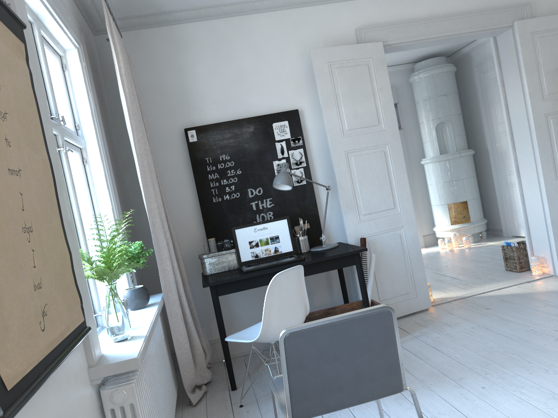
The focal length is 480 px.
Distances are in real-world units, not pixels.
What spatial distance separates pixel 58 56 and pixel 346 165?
224 cm

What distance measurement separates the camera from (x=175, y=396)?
301 cm

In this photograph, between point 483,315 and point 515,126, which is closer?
point 483,315

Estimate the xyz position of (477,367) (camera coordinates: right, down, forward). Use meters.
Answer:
(1.19, 0.89, 2.89)

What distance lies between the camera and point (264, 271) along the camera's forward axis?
325cm

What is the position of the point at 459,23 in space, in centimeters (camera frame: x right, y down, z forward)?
(159, -172, 426)

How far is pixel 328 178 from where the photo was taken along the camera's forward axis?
4120mm

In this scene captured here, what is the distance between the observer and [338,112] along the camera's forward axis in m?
3.96

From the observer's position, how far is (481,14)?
4289mm

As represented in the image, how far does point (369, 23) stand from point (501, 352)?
9.29 ft

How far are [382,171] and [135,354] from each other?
2.80 meters

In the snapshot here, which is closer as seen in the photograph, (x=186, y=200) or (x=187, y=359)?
(x=187, y=359)

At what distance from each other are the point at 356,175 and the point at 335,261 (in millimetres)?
931

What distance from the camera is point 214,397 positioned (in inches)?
127

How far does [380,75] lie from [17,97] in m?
3.20

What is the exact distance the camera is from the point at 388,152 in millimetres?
4109

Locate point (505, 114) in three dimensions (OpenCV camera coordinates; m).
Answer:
(2.20, -1.01, 4.68)

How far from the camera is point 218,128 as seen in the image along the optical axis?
3.90 m

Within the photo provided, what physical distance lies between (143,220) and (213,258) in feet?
2.35

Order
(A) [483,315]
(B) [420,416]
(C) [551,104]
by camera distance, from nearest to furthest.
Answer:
(B) [420,416], (A) [483,315], (C) [551,104]

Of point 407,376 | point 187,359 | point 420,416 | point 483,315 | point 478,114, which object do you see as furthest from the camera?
point 478,114

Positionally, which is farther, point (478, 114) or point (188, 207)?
point (478, 114)

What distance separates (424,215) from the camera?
24.6 feet
